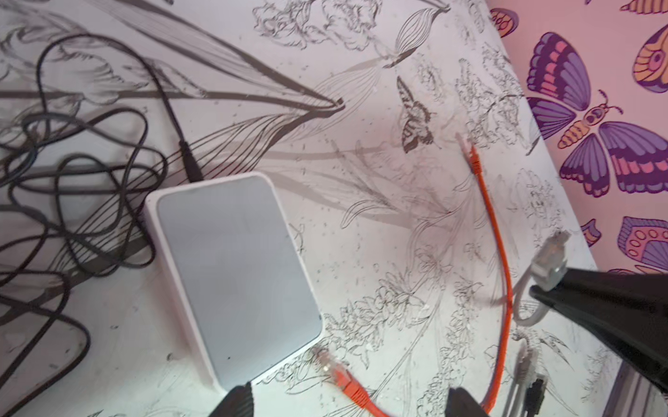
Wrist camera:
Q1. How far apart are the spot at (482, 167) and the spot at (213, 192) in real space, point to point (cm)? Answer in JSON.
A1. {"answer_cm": 34.6}

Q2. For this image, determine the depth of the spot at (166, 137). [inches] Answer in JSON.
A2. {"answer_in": 7.8}

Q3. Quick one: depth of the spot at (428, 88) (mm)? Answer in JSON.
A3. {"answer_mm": 391}

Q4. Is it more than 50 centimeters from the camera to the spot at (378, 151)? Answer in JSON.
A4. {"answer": false}

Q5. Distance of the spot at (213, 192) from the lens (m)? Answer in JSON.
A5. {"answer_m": 0.182}

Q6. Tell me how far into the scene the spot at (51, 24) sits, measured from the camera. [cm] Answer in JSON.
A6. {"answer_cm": 18.4}

